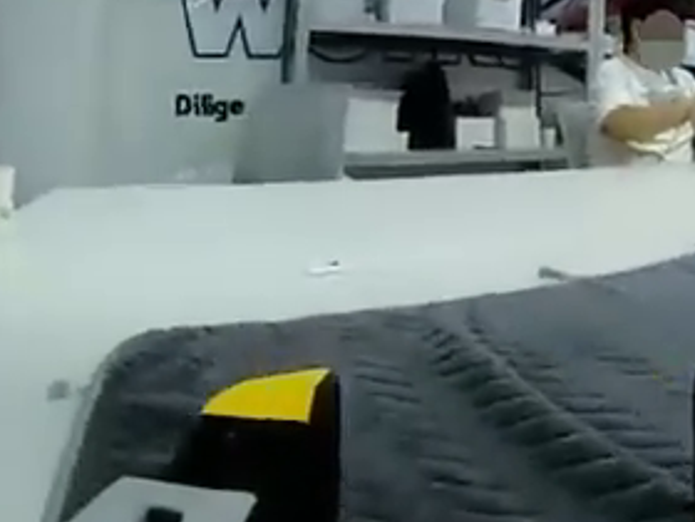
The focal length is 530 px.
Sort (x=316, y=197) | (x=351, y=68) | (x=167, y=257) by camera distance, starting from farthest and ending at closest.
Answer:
(x=351, y=68)
(x=316, y=197)
(x=167, y=257)

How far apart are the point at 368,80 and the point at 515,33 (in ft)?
2.850

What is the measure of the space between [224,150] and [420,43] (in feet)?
3.880

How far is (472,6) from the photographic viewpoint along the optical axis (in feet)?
6.835

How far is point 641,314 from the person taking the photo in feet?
1.091

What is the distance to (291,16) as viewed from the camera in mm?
2489

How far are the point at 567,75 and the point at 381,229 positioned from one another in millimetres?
2814

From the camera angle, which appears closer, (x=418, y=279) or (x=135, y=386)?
(x=135, y=386)

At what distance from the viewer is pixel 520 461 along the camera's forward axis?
0.681 ft

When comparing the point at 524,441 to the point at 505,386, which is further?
the point at 505,386

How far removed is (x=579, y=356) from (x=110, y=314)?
336 millimetres

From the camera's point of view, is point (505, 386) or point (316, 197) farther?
point (316, 197)

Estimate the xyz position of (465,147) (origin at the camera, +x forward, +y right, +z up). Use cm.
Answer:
(255.9, 59.1, 56.9)

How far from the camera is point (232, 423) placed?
0.328 feet

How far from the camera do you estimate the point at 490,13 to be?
2.098 meters

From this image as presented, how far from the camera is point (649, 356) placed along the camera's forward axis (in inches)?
10.78

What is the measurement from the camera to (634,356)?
276mm

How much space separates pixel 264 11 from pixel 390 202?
2.094 metres

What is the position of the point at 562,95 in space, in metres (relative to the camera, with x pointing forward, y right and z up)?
(2.915, 1.305, 1.008)

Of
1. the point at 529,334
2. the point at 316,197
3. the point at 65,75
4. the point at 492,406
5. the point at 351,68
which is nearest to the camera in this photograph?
the point at 492,406

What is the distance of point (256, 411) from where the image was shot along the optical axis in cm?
10.4

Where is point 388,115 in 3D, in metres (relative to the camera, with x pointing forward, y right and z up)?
(2.463, 0.188, 0.694)

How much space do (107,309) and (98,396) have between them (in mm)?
140
